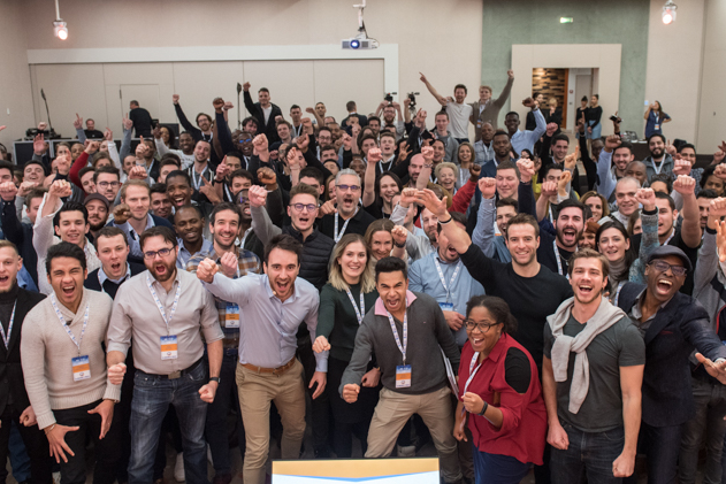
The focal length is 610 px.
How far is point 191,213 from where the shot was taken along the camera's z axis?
394 cm

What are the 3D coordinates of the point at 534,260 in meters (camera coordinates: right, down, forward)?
(0.89, 0.09, 3.15)

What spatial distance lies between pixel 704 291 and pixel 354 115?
6.63m

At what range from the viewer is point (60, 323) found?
3.06m

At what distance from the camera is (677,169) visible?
4864 mm

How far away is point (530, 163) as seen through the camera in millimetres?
4144

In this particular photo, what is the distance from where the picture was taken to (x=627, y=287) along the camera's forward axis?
2.96m

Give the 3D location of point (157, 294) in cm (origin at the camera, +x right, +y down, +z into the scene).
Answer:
(-104, 27, 319)

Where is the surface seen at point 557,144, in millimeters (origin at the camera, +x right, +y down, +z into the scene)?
(2390, -1203, 7389)

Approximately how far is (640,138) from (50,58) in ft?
44.4

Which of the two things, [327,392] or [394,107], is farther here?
[394,107]

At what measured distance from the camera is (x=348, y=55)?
13.6 m

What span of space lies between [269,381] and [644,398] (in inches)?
73.6

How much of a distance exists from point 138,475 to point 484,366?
1.93 meters

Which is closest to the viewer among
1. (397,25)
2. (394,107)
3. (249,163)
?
(249,163)

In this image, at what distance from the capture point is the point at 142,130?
12.6 m

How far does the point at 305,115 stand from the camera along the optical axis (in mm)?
13931

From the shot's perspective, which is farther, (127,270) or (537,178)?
(537,178)

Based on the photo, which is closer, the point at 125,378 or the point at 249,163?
the point at 125,378

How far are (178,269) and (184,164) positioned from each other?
3.92 metres

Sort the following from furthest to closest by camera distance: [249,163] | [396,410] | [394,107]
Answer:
[394,107], [249,163], [396,410]

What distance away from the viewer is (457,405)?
3392mm

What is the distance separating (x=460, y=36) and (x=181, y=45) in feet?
20.6
